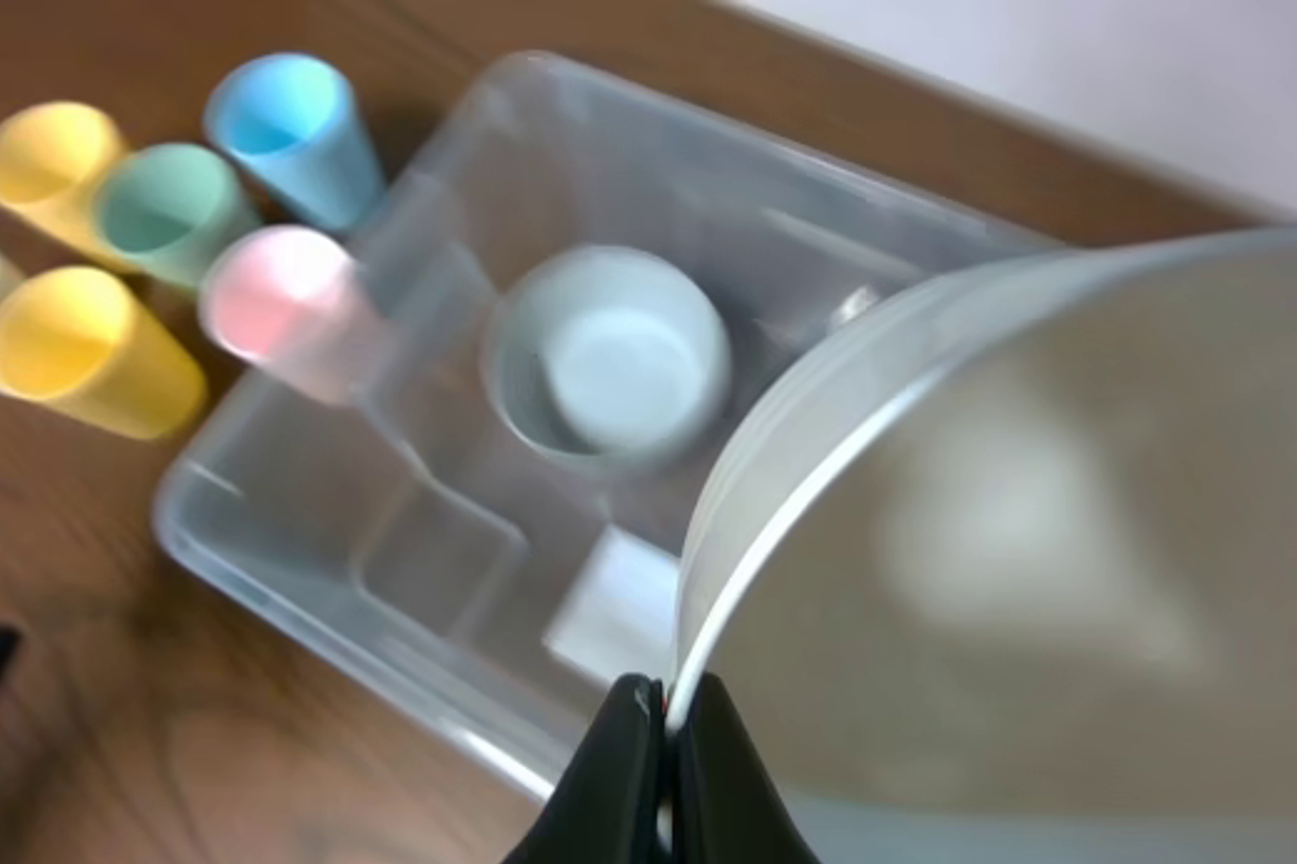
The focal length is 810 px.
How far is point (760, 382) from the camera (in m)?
0.445
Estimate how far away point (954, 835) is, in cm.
12.1
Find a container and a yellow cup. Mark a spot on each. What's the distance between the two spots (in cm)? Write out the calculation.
Container: pixel (372, 519), depth: about 43.7 cm
Yellow cup: pixel (83, 352), depth: about 44.1 cm
Gap in the image plane: about 18.6 cm
Depth gap = 44.1 - 43.7 = 0.4 cm
Total distance = sqrt(gap in the image plane^2 + depth gap^2) = sqrt(18.6^2 + 0.4^2) = 18.6 cm
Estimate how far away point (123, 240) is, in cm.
44.7
